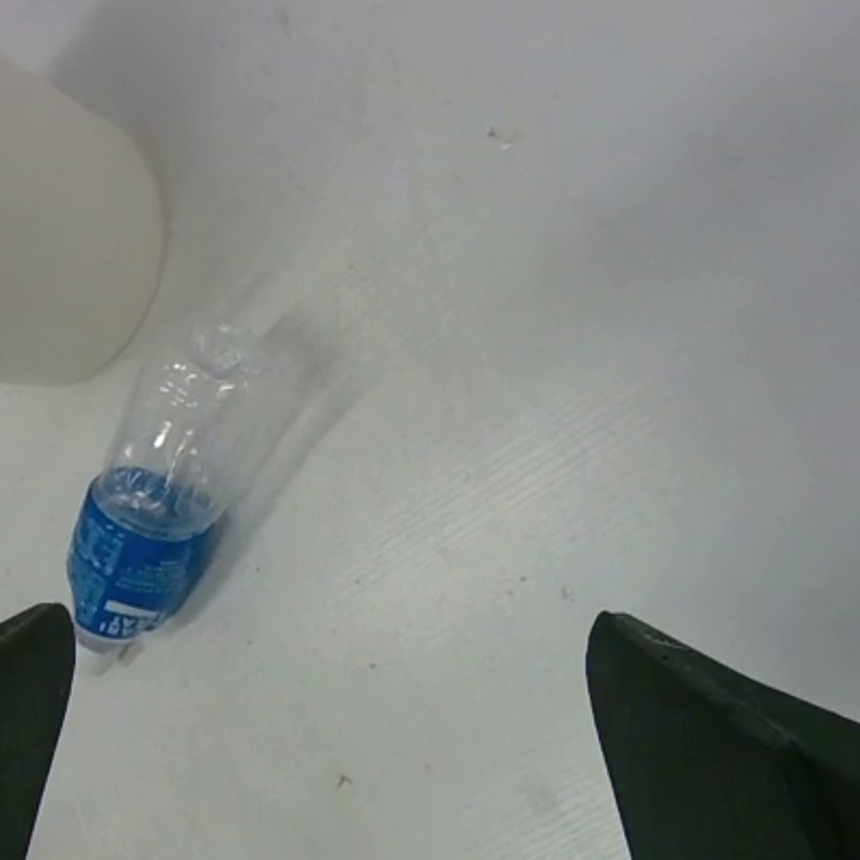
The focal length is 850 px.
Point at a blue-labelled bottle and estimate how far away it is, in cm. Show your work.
Location: (210, 405)
Opposite edges: (109, 457), (219, 520)
Apparent size = √((219 - 109)² + (520 - 457)²) = 127 px
Actual size ≈ 6.3 cm
Distance = focal length × actual size / apparent size = 850 × 6.3 / 127 = 42.2 cm
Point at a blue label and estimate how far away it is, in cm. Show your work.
Location: (128, 578)
Opposite edges: (70, 552), (187, 595)
Apparent size = √((187 - 70)² + (595 - 552)²) = 125 px
Actual size ≈ 6.2 cm
Distance = focal length × actual size / apparent size = 850 × 6.2 / 125 = 42.2 cm
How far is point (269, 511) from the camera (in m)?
0.440
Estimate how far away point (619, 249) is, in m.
0.355
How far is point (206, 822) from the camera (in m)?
0.465
